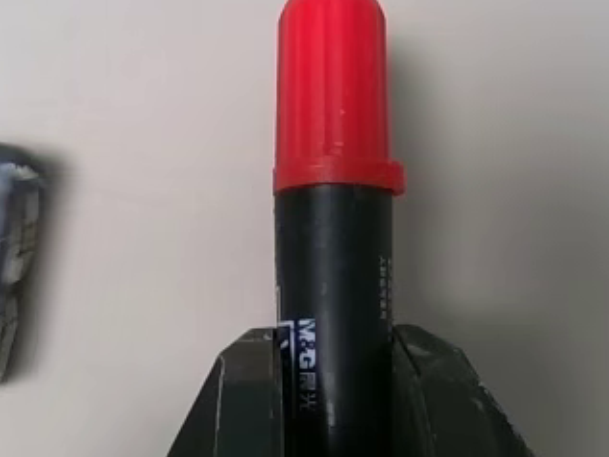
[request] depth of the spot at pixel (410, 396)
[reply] 10 cm.
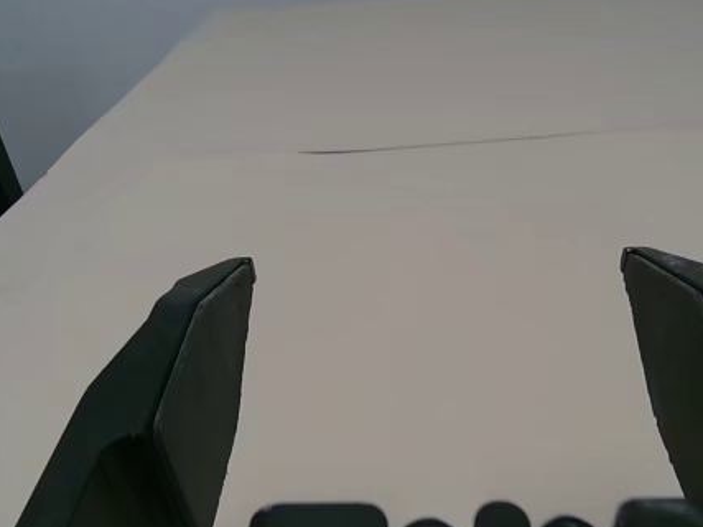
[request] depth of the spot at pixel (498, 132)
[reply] 46 cm.
